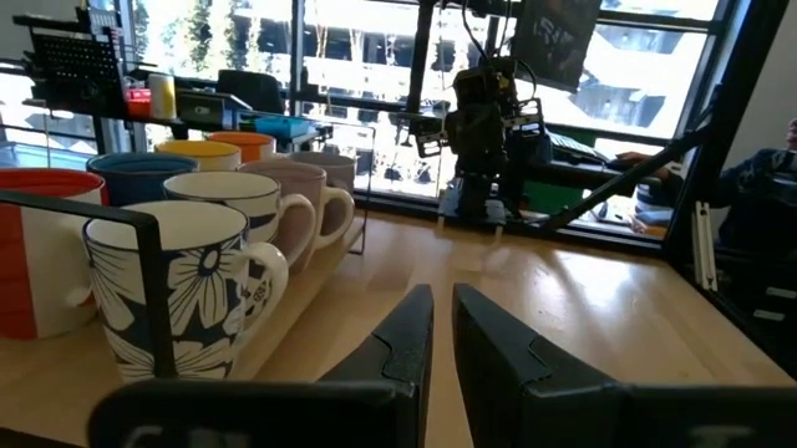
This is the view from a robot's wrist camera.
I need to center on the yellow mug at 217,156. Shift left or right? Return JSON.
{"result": "left"}
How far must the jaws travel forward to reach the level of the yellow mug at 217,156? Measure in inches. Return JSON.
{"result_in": 12.9}
